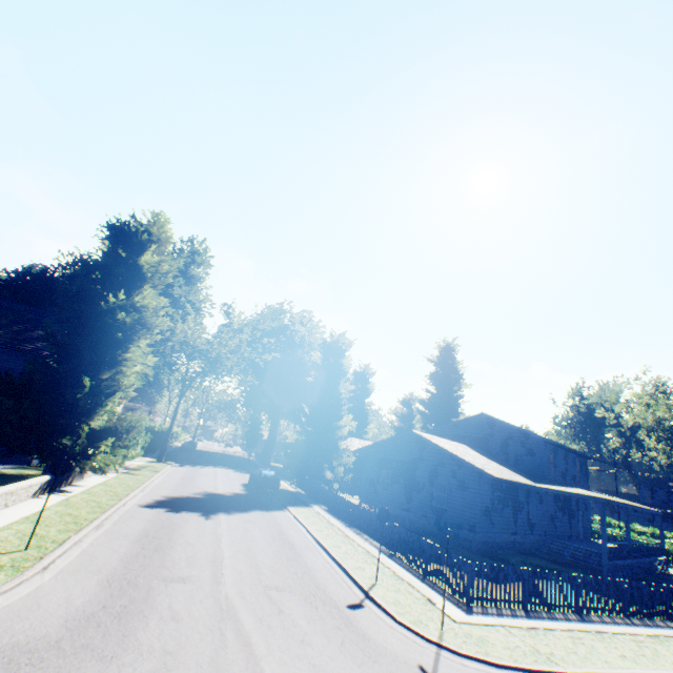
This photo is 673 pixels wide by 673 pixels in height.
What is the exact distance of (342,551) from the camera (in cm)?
1434

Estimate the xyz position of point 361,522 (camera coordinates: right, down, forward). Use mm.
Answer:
(1440, 10816, 19609)

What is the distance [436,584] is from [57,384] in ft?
63.2

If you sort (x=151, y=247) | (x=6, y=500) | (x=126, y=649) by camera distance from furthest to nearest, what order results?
(x=151, y=247) > (x=6, y=500) > (x=126, y=649)

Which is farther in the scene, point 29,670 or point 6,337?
point 6,337

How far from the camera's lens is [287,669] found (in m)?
6.26

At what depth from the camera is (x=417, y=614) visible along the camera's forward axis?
953 cm

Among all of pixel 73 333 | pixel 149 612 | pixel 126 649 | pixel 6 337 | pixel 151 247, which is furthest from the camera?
pixel 6 337

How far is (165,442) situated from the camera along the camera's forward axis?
3312 cm

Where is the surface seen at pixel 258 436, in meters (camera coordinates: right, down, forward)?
(-13.74, 17.62, 59.03)

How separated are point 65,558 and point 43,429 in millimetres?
9141

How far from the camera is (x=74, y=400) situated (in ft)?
53.3

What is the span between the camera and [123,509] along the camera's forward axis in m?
14.7

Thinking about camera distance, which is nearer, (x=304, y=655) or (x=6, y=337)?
(x=304, y=655)

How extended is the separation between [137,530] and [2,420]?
8.64 meters

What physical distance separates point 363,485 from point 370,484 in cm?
84

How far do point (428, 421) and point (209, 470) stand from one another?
33716 mm

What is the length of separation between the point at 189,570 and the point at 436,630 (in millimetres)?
7008

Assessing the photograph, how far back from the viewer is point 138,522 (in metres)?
13.3

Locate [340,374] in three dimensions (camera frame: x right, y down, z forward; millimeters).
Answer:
(369, 3850, 33750)

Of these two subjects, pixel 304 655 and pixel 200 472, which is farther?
pixel 200 472

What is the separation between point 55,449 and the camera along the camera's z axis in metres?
16.8

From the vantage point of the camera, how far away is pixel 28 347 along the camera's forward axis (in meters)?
25.5
